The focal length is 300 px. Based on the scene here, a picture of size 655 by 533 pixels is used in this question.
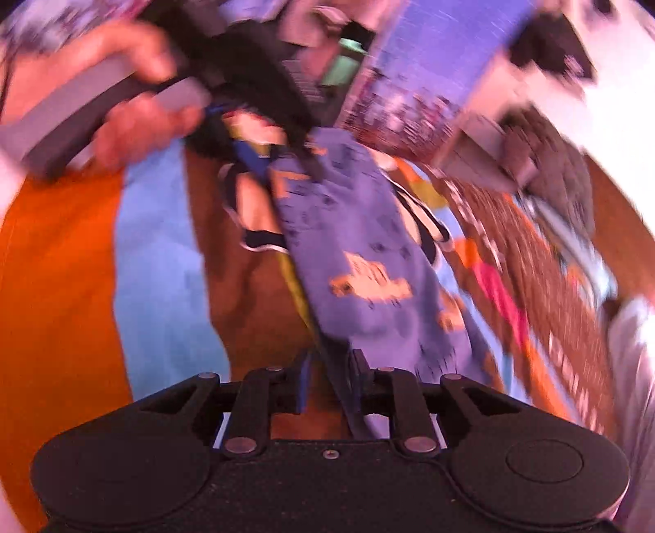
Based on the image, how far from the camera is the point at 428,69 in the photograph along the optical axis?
0.826 meters

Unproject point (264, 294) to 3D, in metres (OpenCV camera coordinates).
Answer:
(-0.042, 0.008, 0.189)

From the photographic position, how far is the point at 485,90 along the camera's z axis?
1129 mm

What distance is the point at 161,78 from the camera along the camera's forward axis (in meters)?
0.121

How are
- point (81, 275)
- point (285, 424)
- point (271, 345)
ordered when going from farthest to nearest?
point (271, 345) > point (285, 424) > point (81, 275)

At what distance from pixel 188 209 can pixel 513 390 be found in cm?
37.3

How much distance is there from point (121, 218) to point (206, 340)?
0.272 feet

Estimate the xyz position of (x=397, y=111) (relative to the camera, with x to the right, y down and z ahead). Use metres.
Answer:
(0.227, -0.587, 0.928)

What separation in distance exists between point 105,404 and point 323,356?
130 millimetres

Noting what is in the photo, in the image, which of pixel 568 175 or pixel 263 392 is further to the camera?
pixel 568 175

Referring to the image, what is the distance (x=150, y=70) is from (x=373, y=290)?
210 millimetres

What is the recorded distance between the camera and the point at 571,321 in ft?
2.091

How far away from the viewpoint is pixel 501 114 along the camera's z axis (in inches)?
52.53

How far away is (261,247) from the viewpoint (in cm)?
21.1

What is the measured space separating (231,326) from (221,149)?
152 millimetres

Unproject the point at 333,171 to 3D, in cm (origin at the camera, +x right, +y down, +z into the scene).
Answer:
(0.2, -10.6, 28.4)

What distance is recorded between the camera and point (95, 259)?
110 millimetres

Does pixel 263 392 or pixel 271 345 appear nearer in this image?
pixel 263 392

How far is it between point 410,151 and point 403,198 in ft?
2.664

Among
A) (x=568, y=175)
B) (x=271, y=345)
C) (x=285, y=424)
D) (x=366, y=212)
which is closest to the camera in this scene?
(x=285, y=424)

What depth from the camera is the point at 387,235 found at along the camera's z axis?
0.292 meters

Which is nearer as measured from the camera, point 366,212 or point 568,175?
point 366,212

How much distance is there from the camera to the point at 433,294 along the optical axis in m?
0.272
